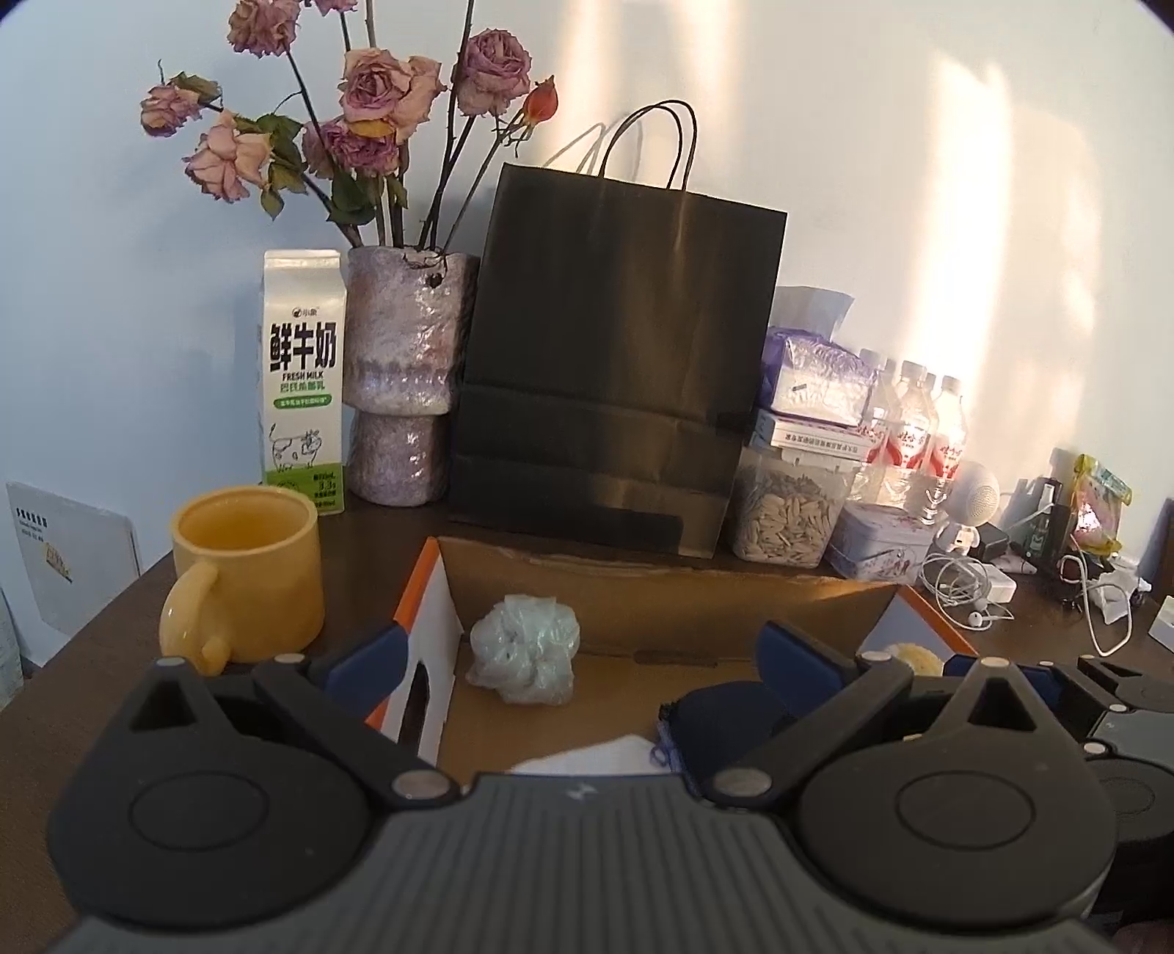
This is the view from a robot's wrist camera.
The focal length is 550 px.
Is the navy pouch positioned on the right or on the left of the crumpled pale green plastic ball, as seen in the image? right
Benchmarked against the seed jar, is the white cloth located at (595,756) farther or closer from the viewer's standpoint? closer
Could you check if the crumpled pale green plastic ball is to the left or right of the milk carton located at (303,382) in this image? right
